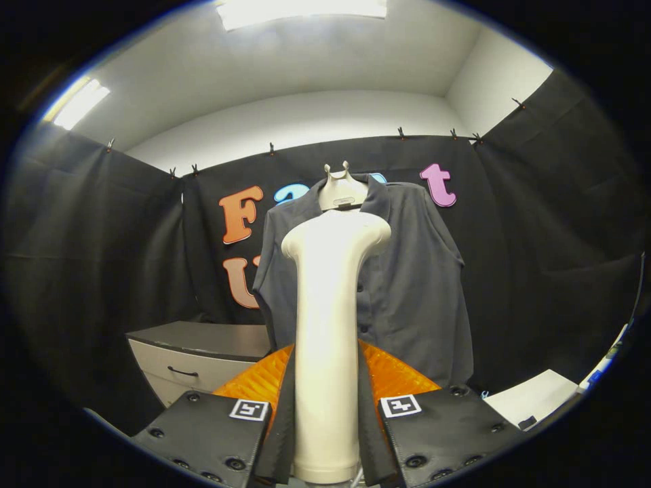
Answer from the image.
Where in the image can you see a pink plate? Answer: I don't see a pink plate.
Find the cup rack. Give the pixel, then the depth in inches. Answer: I don't see any cup rack in this image.
whats closer to the camera the spot at pixel x=387, y=396 or the spot at pixel x=321, y=109
Answer in a sentence. Answer: Pretty sure it's the spot at pixel x=387, y=396.
Can you see a dark grey short-sleeved buttoned shirt? Answer yes or no. Answer: Yes
Where in the image do you see a white garment steamer, and how far from the camera (in inches)? Answer: x=326, y=325, 4.2 inches
